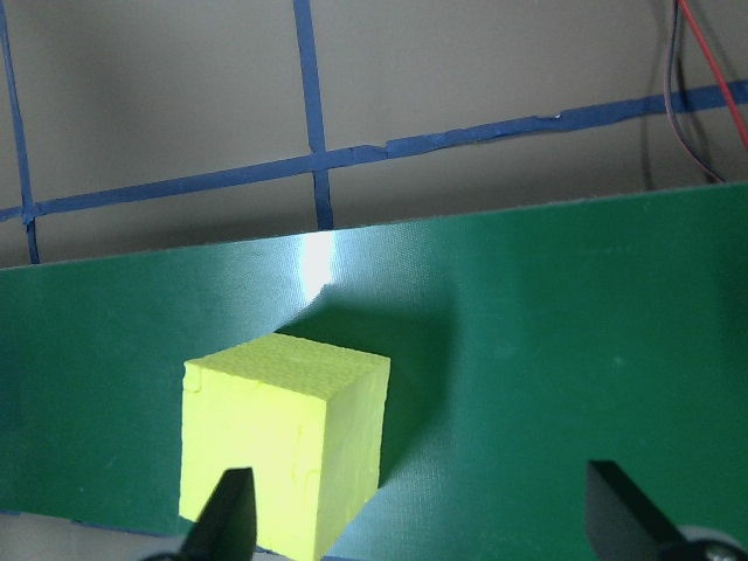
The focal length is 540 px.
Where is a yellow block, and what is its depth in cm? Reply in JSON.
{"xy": [289, 408], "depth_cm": 18.6}
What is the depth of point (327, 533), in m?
0.20
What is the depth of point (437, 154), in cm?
28.4
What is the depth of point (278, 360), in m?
0.21
